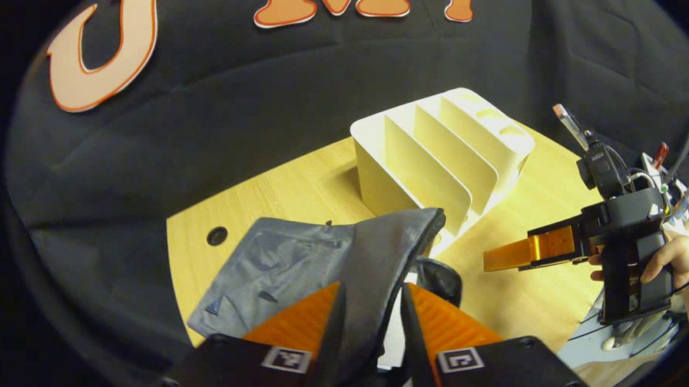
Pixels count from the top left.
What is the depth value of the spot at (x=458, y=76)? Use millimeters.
674 millimeters
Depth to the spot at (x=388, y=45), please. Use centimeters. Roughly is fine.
48 centimeters
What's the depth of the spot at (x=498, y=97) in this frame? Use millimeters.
861 millimeters
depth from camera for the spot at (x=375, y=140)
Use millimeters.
483 millimeters
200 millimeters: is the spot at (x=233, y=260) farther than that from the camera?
yes
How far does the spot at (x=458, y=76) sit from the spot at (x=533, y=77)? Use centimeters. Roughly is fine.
39 centimeters
